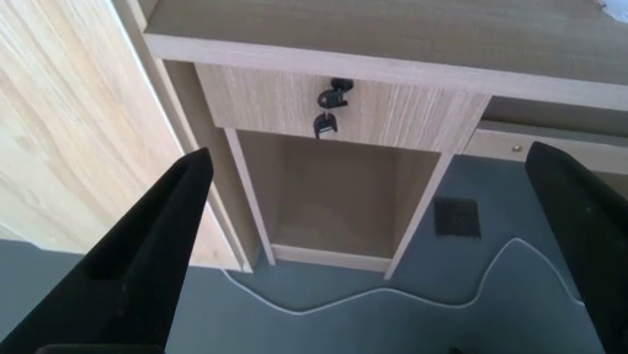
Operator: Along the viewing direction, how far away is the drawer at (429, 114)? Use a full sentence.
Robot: Looking through the camera, the drawer at (429, 114) is about 16.6 inches away.
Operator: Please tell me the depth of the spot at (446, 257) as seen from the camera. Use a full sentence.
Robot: The spot at (446, 257) has a depth from the camera of 39.8 inches.
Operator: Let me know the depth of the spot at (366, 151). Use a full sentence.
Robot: The camera is separated from the spot at (366, 151) by 39.5 inches.
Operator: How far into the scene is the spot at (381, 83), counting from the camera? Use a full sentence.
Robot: In camera coordinates, the spot at (381, 83) has a depth of 15.5 inches.
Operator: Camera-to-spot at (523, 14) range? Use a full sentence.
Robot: From the lens, the spot at (523, 14) is about 14.8 inches away.
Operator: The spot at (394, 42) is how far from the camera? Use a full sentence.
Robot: In camera coordinates, the spot at (394, 42) has a depth of 14.0 inches.
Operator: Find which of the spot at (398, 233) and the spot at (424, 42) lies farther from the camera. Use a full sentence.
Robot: In terms of distance to the camera, between the spot at (398, 233) and the spot at (424, 42) the larger belongs to the spot at (398, 233).
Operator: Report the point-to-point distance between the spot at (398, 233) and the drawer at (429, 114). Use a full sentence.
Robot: The drawer at (429, 114) lies at a distance from the spot at (398, 233) of about 17.5 inches.
